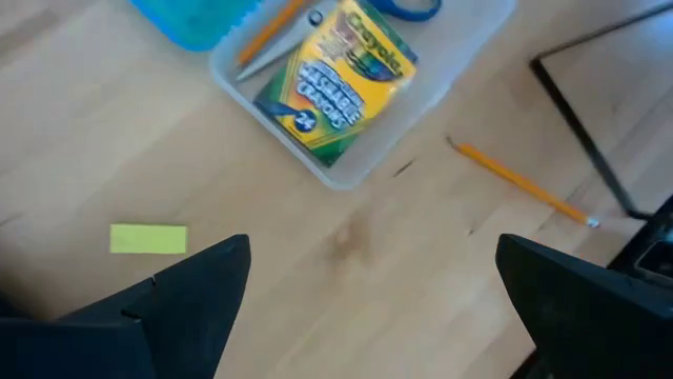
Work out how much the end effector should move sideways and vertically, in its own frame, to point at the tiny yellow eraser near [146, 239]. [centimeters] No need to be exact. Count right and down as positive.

[-15, 6]

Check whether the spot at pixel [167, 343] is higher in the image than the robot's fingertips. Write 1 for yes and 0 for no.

0

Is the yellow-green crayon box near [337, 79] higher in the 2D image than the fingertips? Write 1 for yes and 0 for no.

1

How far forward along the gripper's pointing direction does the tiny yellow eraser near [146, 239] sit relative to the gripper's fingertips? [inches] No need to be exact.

5

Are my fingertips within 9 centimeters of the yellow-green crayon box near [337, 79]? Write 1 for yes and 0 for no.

0

